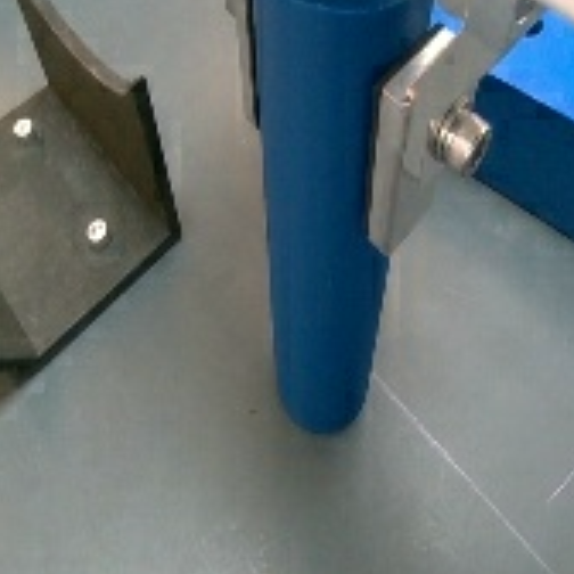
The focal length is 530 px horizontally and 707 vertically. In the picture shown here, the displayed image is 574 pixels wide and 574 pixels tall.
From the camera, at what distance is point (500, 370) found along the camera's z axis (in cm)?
22.8

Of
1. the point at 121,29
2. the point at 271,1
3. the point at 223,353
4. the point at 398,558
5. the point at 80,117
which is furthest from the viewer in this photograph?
the point at 121,29

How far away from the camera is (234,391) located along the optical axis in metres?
0.23

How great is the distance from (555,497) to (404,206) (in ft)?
0.44

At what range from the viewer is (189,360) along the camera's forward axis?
23.7cm

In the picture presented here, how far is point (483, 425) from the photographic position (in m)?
0.22

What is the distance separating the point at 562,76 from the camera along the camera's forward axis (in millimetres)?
233

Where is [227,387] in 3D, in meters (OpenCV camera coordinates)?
(-0.025, 0.032, 0.230)

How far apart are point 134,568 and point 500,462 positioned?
0.471 ft

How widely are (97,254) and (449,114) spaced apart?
7.62 inches

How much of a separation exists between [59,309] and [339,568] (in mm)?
147

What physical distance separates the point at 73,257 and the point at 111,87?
6.8 centimetres

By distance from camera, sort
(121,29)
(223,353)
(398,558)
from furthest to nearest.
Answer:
(121,29) > (223,353) > (398,558)

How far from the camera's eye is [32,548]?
0.676 ft

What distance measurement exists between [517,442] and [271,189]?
5.46 inches

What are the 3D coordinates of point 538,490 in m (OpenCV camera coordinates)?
(0.098, 0.059, 0.206)

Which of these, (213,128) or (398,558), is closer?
(398,558)

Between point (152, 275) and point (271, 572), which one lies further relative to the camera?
point (152, 275)

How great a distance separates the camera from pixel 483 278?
0.25 m

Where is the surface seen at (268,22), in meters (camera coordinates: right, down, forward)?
(-0.004, -0.041, 0.109)

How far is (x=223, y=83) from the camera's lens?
1.026 ft

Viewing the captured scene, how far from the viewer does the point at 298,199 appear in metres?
0.13
